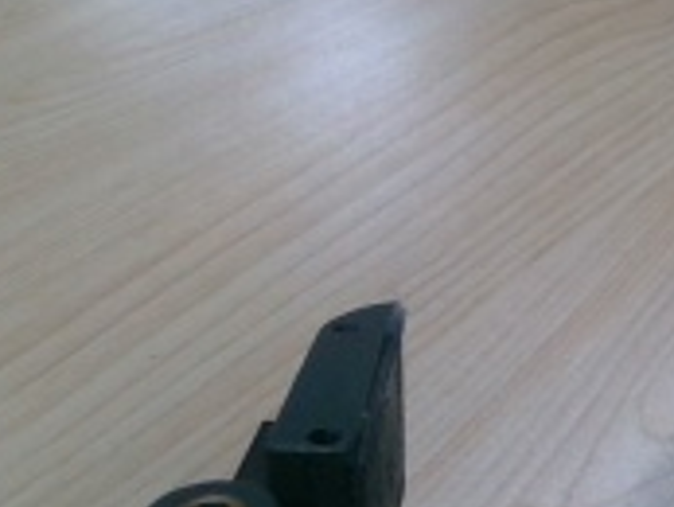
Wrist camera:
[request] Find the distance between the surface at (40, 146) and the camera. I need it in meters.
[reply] 0.289
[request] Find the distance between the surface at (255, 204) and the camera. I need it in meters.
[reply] 0.258
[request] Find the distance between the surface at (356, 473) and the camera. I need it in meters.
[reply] 0.075
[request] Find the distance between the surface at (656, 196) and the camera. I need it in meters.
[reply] 0.238
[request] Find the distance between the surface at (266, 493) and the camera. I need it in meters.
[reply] 0.074
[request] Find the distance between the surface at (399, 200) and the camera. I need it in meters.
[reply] 0.250
